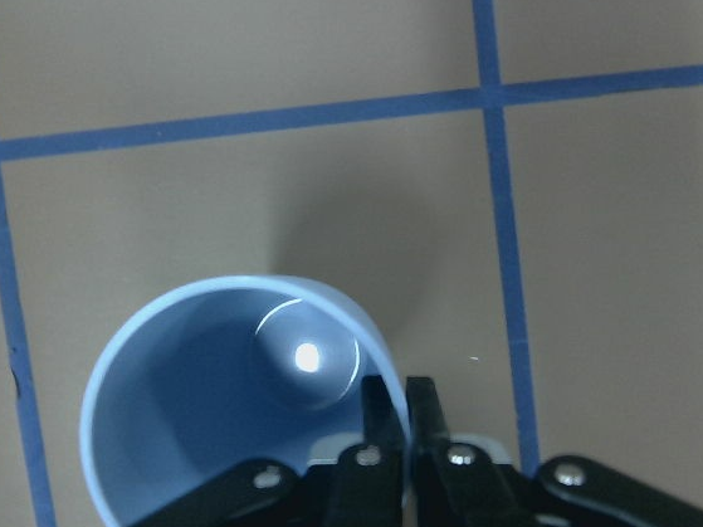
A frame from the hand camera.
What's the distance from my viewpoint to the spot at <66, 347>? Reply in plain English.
Roughly 28.2 cm.
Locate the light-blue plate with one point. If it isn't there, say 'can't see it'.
can't see it
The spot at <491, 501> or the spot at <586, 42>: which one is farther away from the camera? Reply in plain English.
Looks like the spot at <586, 42>.
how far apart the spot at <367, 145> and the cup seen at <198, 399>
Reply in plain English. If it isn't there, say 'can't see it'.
That's roughly 13.9 cm.
